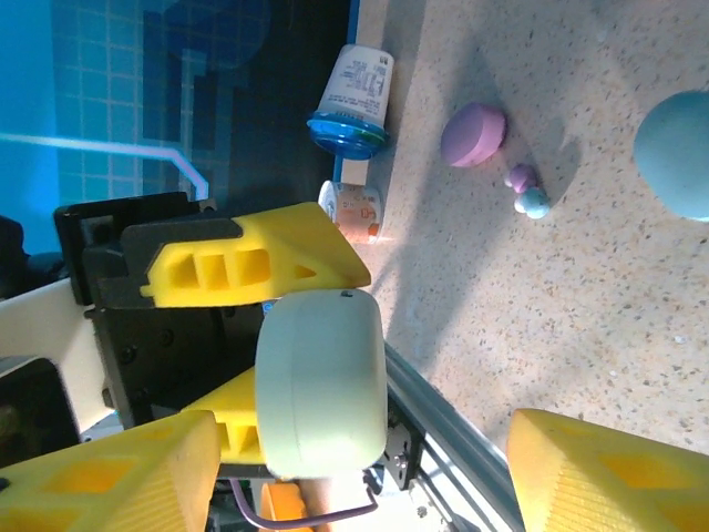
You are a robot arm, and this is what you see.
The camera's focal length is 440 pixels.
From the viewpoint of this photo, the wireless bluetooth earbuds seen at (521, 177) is 29 centimetres away.
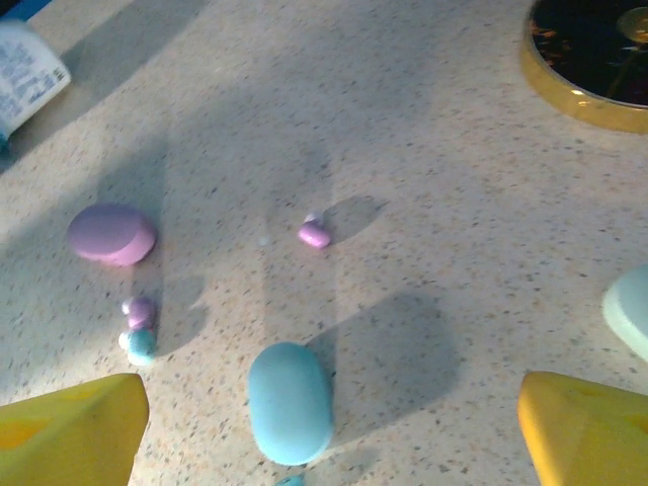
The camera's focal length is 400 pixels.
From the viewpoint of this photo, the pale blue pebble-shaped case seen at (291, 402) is 19 centimetres away.
